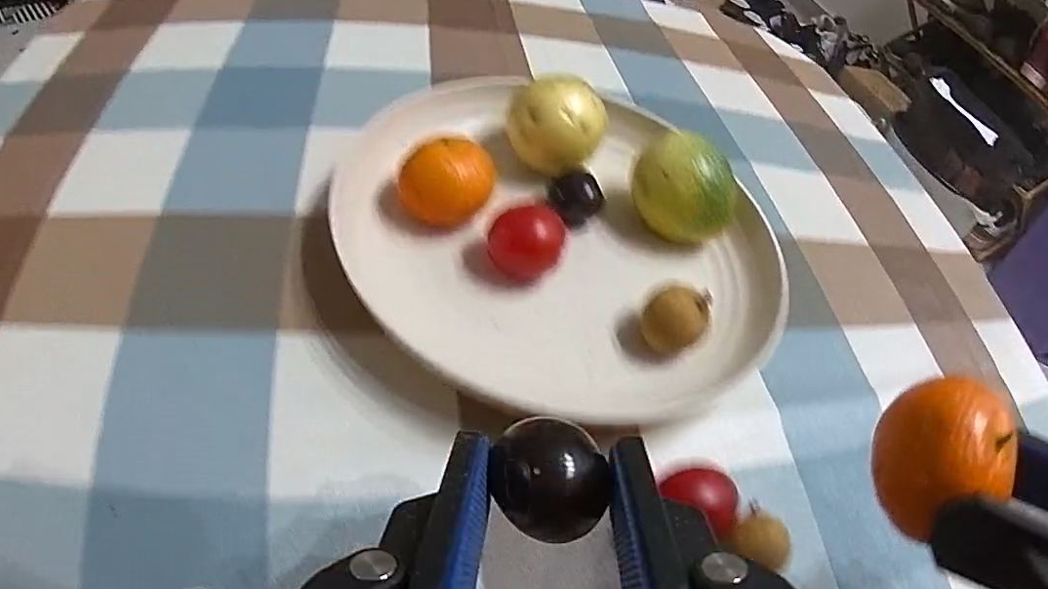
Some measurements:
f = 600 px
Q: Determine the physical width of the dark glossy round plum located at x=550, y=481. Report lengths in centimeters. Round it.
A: Just about 3 cm.
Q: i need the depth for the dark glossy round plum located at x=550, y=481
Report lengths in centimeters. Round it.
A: Its depth is about 11 cm.
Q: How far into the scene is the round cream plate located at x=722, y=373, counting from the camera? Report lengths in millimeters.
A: About 225 mm from the camera.
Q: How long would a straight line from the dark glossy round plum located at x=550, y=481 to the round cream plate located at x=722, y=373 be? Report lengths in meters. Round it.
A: I'd say 0.13 m.
